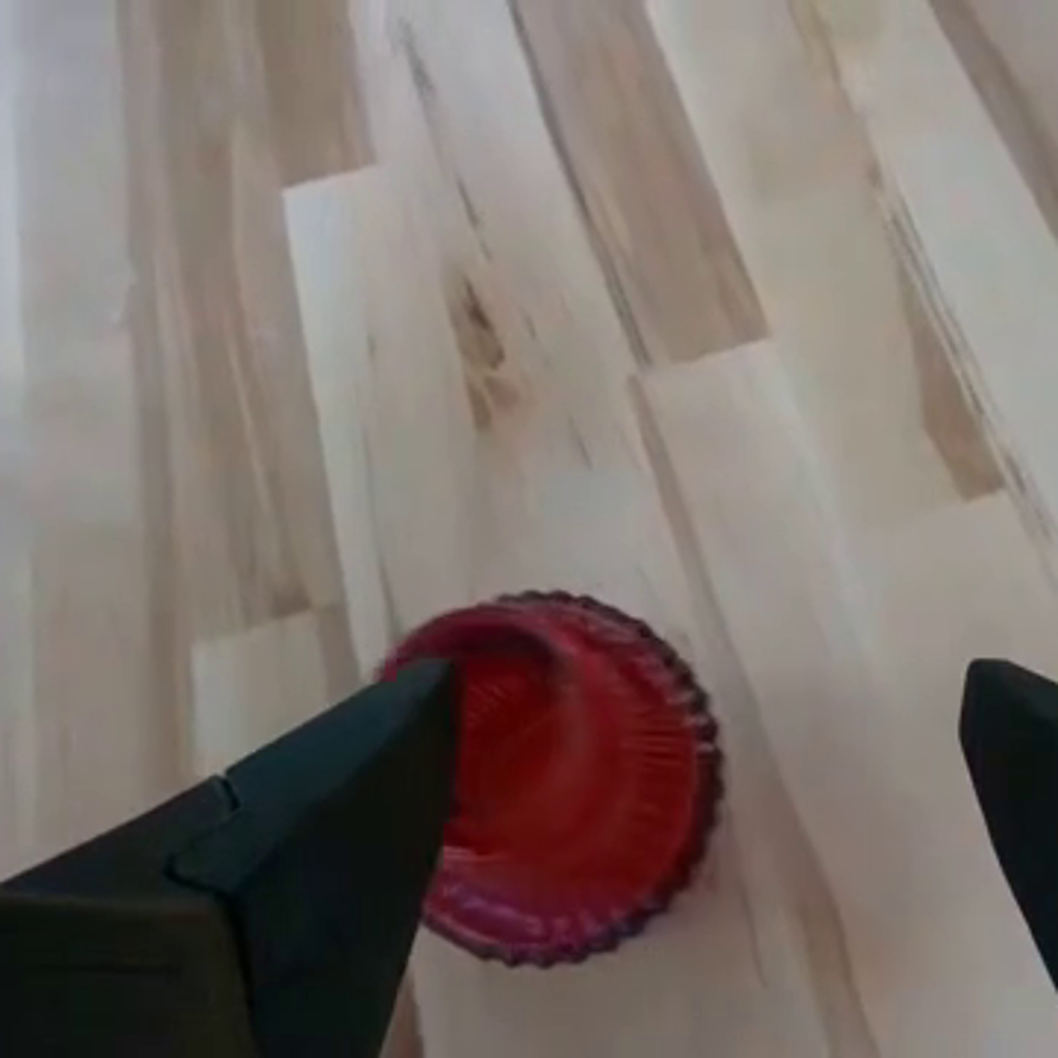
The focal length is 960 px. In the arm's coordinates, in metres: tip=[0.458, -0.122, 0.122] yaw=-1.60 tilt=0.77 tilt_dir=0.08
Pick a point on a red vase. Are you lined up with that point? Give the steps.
Red vase: at (603, 724)
Going straight down, the gripper lands at: (742, 833)
Error right in the picture ≈ -0.018 m
Error up in the picture ≈ 0.005 m
Picture right, in the arm's axes = (cos(yaw), sin(yaw)) = (cos(-1.60), sin(-1.60)) = (-0.029, -1.000)
Picture up, in the arm's axes = (-sin(yaw), cos(yaw)) = (1.000, -0.029)
Move = error right · picture right + error up · picture up = -0.018 · (-0.029, -1.000) + 0.005 · (1.000, -0.029) = (0.006, 0.018) m
New position = tip + move = (0.458, -0.122) + (0.006, 0.018) = (0.464, -0.104) m
Distance to move = √(0.006² + 0.018²) = 0.019 m
Lined up (within 0.02 m)? 0.019 < 0.02, so yes
